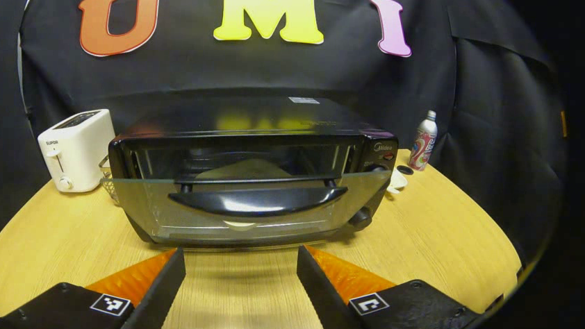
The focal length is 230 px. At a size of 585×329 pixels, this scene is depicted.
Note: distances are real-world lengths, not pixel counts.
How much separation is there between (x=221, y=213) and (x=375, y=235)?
270mm

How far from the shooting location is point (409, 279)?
24.6 cm

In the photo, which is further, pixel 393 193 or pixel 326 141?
pixel 393 193

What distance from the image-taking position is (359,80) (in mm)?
650

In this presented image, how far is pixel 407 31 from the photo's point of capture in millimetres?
611

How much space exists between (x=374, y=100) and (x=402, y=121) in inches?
6.92

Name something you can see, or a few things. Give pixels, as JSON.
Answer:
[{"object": "food tray", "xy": [244, 170]}]

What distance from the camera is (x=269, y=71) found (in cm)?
55.7

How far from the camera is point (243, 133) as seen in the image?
0.637ft

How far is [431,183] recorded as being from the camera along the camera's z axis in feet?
1.61

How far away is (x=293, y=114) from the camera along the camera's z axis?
10.62 inches

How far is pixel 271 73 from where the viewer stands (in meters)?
0.56

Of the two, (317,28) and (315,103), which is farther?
(317,28)

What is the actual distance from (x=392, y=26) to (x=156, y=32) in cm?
77.3

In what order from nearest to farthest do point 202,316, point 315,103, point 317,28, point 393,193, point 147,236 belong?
1. point 202,316
2. point 147,236
3. point 315,103
4. point 393,193
5. point 317,28

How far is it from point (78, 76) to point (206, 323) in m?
0.73

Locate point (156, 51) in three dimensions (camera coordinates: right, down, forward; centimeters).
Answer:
(-34.0, -34.8, 43.1)

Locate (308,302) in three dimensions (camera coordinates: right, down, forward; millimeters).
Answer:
(29, 183, 215)
